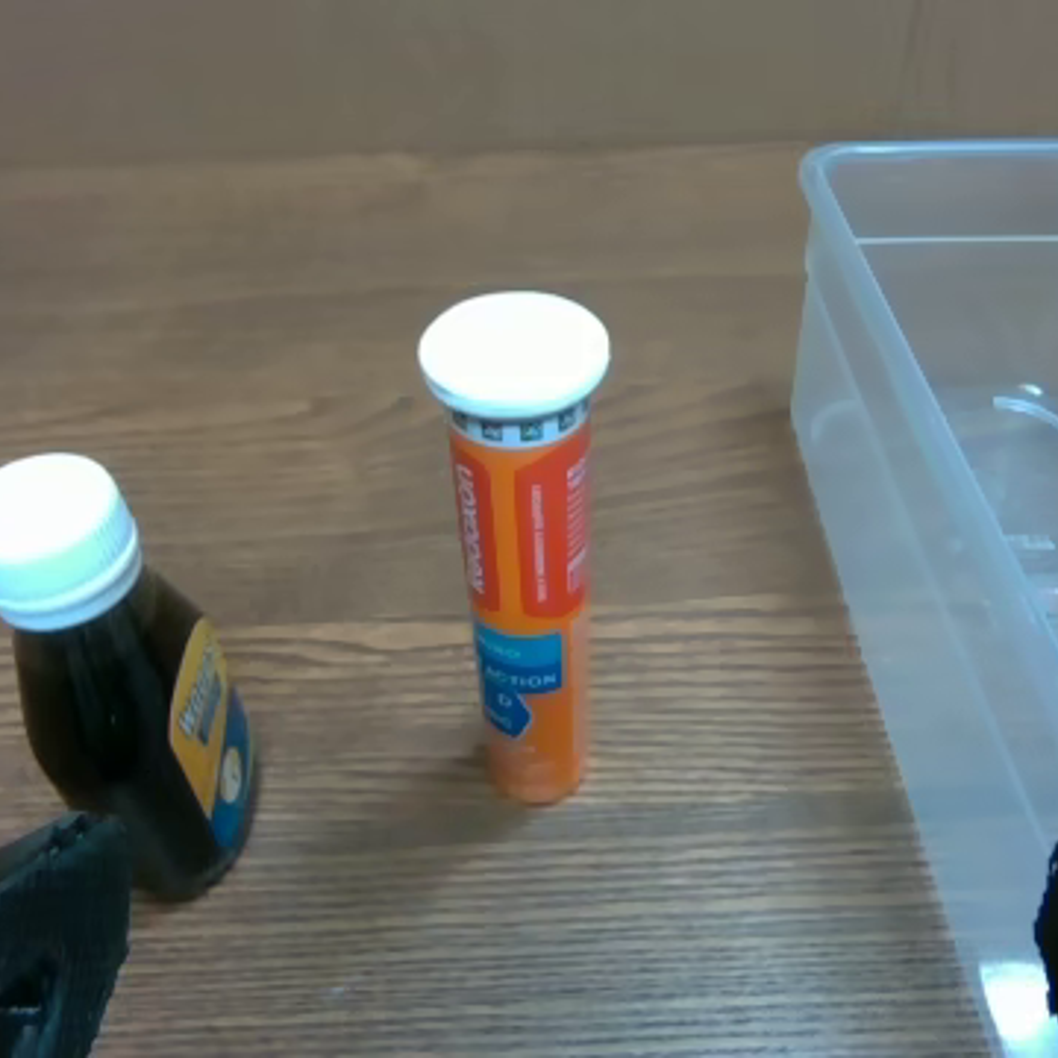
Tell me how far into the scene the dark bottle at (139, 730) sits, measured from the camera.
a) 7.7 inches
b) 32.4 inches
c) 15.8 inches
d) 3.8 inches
a)

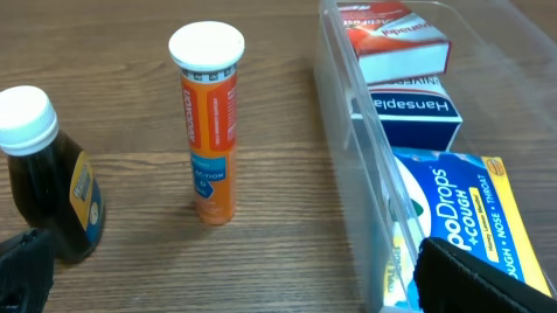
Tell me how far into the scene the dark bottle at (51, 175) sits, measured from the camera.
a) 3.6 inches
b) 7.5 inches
b)

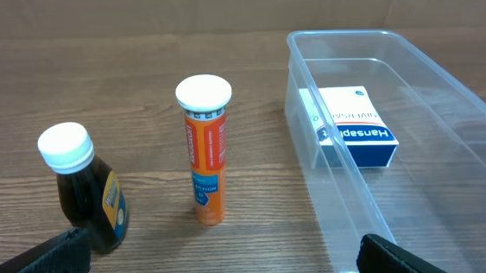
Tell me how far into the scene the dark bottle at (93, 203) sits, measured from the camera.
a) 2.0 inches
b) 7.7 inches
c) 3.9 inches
b)

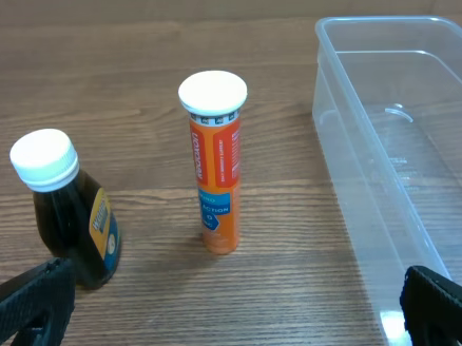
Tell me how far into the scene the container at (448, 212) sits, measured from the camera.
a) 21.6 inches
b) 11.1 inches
b)

